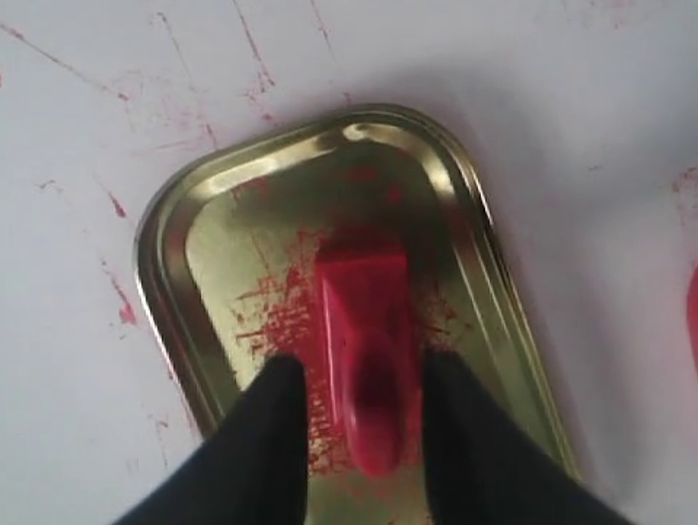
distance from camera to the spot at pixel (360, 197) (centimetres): 18
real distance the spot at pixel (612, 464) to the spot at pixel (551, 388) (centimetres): 3
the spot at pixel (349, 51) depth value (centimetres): 17
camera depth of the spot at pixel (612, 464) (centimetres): 19
